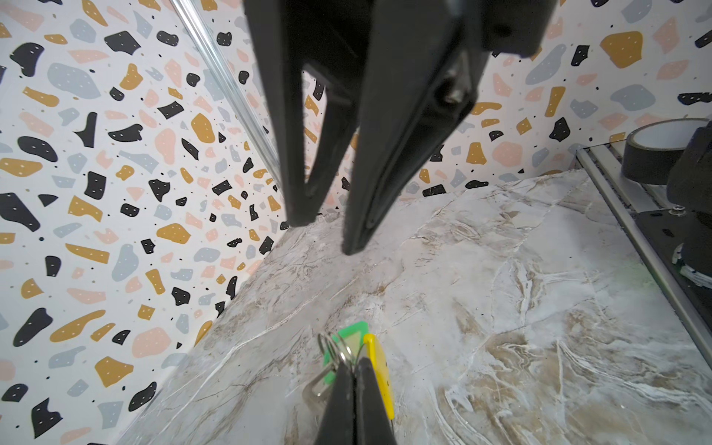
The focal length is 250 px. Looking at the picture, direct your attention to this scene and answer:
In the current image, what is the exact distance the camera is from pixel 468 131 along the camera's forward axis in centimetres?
55.1

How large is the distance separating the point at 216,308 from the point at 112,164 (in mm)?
343

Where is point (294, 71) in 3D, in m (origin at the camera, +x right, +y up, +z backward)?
(-0.019, 0.051, -0.082)

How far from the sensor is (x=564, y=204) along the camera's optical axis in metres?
0.409

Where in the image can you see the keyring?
(334,349)

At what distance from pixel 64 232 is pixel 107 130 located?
0.188 m

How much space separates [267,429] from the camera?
326 millimetres

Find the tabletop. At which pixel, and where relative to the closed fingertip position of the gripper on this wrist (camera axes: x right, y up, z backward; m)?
[501, 308], offset (0.196, -0.038, -0.228)

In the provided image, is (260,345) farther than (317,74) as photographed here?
Yes

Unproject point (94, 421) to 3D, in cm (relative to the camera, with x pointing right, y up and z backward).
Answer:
(-42.9, -29.1, -41.2)

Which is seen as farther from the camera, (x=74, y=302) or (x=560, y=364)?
(x=74, y=302)

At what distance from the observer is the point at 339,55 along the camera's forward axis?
0.100 metres

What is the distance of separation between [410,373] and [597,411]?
17.1 cm

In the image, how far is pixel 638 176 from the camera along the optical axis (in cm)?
37.5

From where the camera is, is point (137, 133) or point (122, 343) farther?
point (137, 133)

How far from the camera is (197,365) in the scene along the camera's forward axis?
0.474 meters

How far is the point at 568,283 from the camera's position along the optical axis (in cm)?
31.2

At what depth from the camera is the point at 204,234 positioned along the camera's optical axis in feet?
1.963

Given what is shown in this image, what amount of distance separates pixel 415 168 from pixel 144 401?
0.642 m
